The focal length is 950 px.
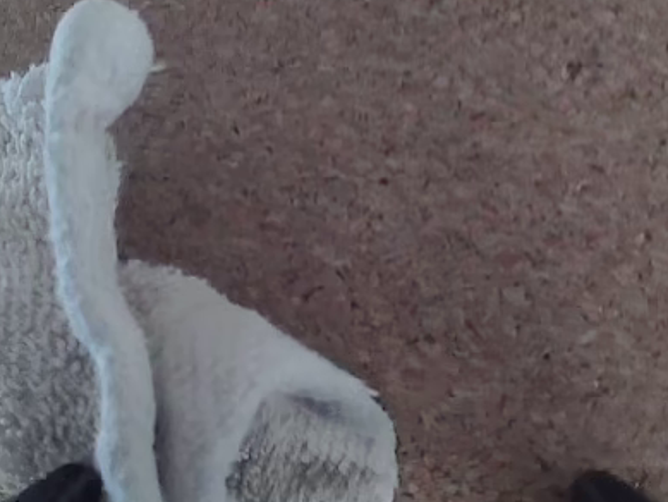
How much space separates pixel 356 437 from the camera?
109 mm

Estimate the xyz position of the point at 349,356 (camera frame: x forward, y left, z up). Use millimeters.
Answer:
(112, -2, -12)

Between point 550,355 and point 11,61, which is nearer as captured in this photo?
point 550,355

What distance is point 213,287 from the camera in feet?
0.39

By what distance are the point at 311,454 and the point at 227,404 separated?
0.01m

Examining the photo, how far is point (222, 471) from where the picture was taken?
10.6 cm

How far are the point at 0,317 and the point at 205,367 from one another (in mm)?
31

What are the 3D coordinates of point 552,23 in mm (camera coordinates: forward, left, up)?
(99, -24, 25)

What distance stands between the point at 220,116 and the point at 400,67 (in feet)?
0.08

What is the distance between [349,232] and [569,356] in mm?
29

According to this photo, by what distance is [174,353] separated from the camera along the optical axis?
0.11 metres

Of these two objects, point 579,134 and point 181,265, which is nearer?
point 579,134

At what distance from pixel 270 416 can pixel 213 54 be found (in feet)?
0.15

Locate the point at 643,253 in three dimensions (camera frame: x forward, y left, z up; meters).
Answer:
(0.097, -0.033, 0.000)

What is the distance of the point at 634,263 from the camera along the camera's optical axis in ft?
0.32

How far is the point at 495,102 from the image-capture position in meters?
0.10

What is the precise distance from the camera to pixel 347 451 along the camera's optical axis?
109mm

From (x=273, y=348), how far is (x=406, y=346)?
1.5cm

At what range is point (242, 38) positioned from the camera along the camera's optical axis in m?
0.11

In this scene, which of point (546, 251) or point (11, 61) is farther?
point (11, 61)

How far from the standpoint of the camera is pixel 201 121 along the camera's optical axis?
4.60 inches
